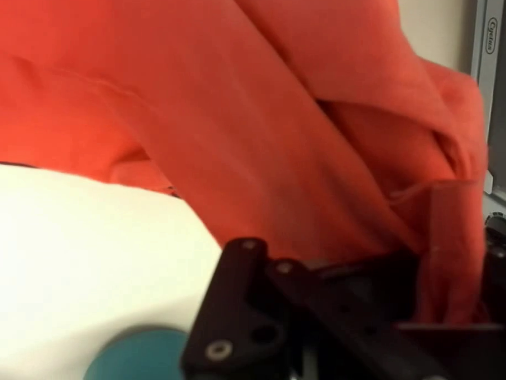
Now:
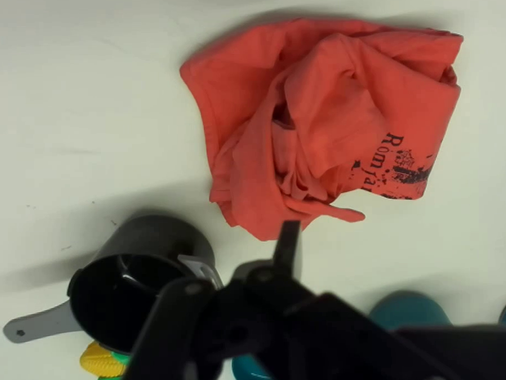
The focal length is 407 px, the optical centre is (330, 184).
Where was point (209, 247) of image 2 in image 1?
out of view
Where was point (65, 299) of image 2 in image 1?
out of view
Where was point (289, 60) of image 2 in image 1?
out of view
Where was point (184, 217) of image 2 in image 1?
out of view
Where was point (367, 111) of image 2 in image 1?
out of view
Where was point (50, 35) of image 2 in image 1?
out of view
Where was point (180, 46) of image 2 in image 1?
out of view
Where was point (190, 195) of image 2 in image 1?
out of view
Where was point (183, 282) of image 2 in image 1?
on the gripper
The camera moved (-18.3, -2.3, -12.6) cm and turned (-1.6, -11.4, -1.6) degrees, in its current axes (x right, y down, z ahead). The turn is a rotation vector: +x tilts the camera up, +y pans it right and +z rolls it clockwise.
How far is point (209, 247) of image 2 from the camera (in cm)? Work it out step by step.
Match in image 1: out of view, so can't triangulate
Depth by eye ≈ 42.7 cm
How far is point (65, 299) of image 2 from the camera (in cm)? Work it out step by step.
Match in image 1: out of view, so can't triangulate
Depth by eye ≈ 43.6 cm
